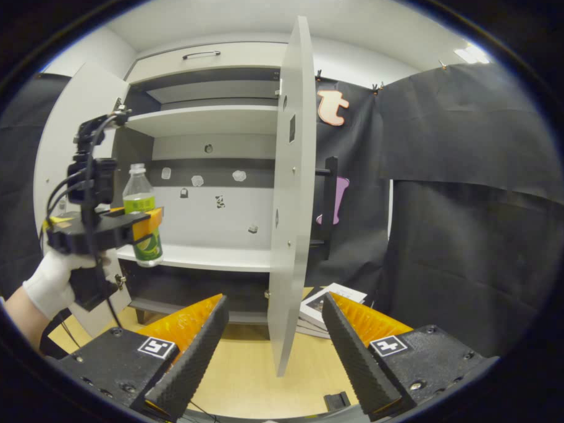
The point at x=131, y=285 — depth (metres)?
0.538 m

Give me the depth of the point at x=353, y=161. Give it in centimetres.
105.9 cm

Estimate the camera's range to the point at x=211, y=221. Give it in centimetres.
74.5 cm

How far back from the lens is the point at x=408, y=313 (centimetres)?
78.0 cm

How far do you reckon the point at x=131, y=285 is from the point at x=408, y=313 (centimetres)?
127.6 cm

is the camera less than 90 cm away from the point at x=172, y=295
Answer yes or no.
yes

